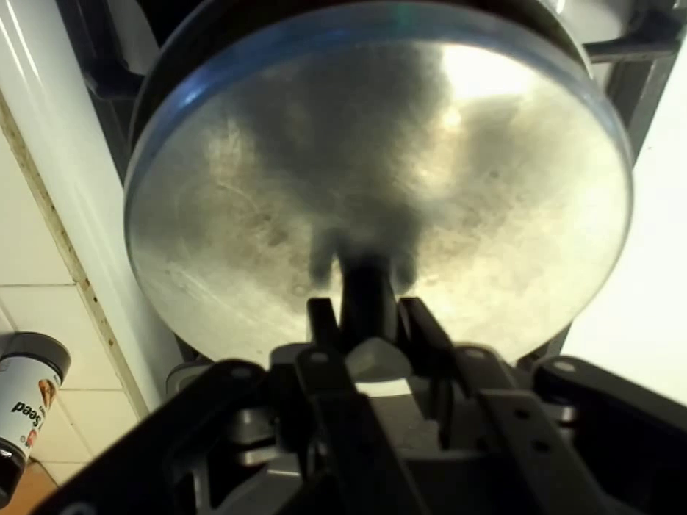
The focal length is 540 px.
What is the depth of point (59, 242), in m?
0.332
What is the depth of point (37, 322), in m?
0.381
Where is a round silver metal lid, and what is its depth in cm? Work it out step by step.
Position in the image: (378, 190)
Edges: (125, 181), (631, 181)
Span in pixels = 631 - 125 = 506 px
Physical span ~ 13.9 cm
Distance = focal length * physical span / span in pixels = 540 * 13.9 / 506 = 14.8 cm
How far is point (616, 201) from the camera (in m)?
0.145
